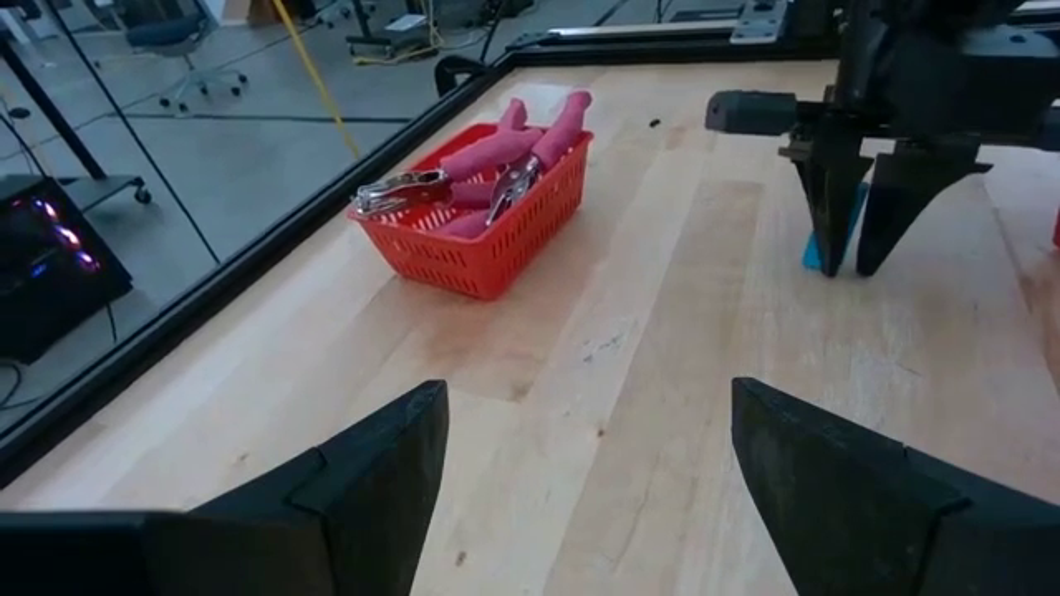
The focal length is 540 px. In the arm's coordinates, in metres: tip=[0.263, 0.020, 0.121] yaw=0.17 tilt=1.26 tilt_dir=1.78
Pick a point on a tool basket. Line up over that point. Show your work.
Tool basket: pixel (472, 267)
Where the gripper would land: below the image
Gap right in the image ≈ -0.060 m
Gap up in the image ≈ 0.195 m
Image right, in the arm's axes = (cos(yaw), sin(yaw)) = (cos(0.17), sin(0.17)) = (0.986, 0.169)
Image up, in the arm's axes = (-sin(yaw), cos(yaw)) = (-0.169, 0.986)
Move = gap right × image right + gap up × image up = -0.060 × (0.986, 0.169) + 0.195 × (-0.169, 0.986) = (-0.092, 0.182) m
Target = tip + move = (0.263, 0.020) + (-0.092, 0.182) = (0.171, 0.202) m
Length of the move = √((-0.092)² + 0.182²) = 0.204 m
Already lined up (within 0.02 m)? 0.204 ≥ 0.02, so no
